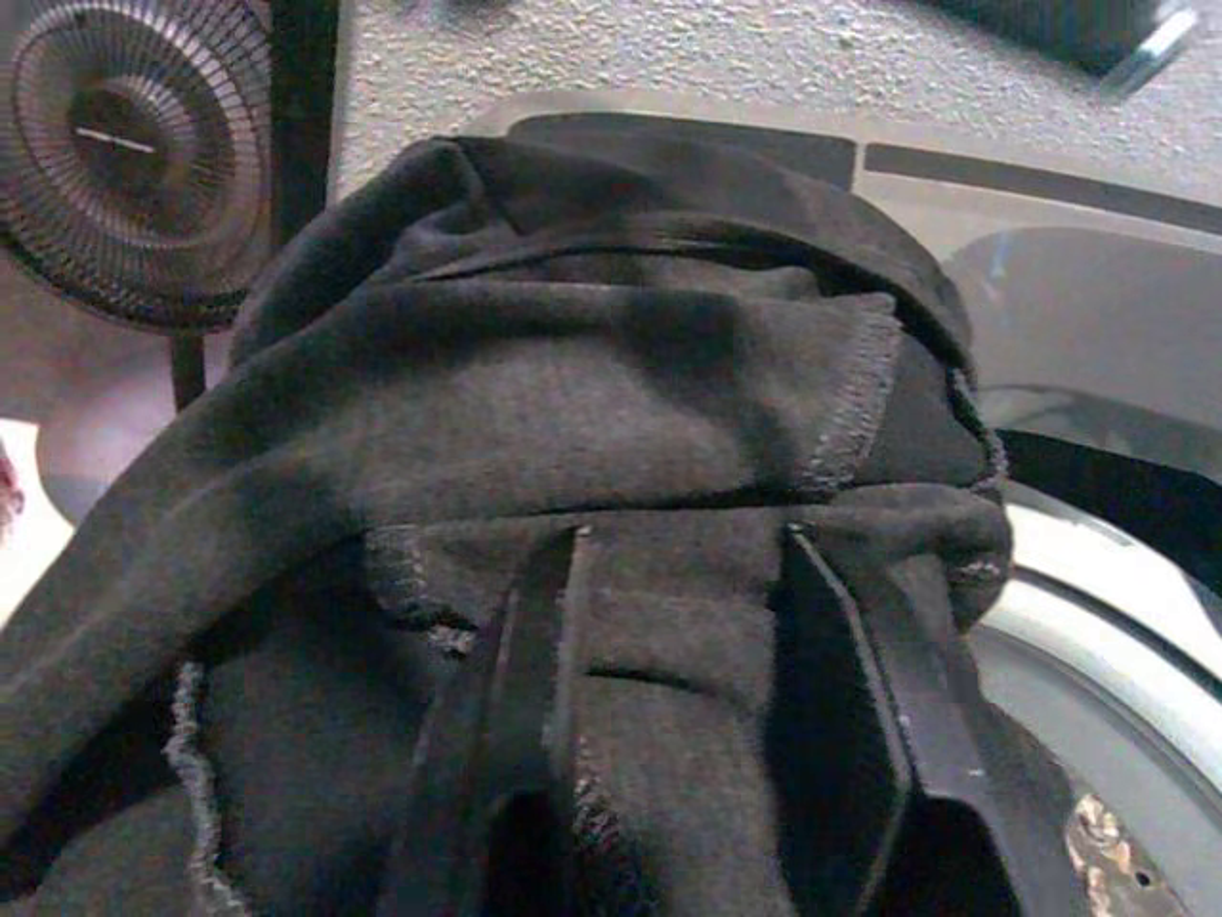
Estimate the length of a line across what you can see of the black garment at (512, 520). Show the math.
True size ≈ 15.7 cm
Edge pixels: (87, 519), (1003, 523)
Apparent size = √((1003 - 87)² + (523 - 519)²) = 916 px
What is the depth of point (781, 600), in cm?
10.7
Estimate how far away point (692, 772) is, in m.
0.095
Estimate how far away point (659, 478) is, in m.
0.112
